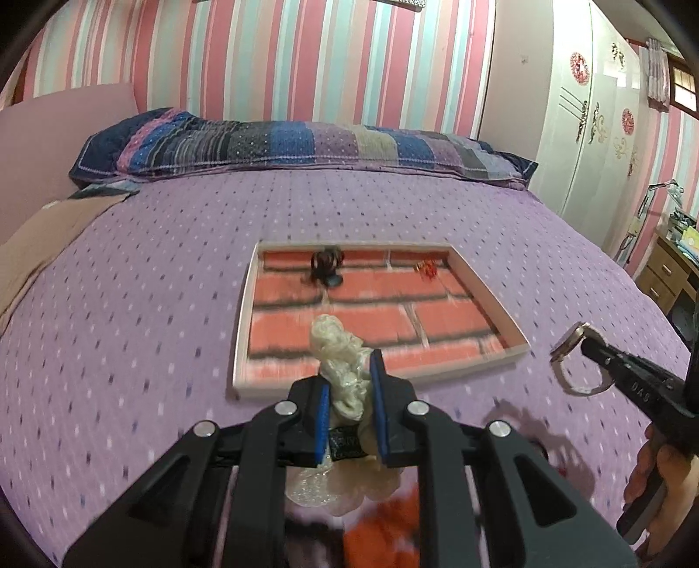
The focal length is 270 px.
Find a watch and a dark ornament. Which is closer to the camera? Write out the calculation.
Watch: pixel (572, 363), depth ≈ 29.2 cm
Dark ornament: pixel (326, 264), depth ≈ 37.1 cm
Compare the depths: 29.2 < 37.1
Answer: watch
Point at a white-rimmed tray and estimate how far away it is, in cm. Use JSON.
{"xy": [245, 315], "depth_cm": 29.0}
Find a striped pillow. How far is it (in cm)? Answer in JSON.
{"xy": [306, 149], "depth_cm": 89.0}
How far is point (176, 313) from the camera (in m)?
0.304
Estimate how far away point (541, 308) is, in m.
0.395
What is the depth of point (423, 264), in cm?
45.0
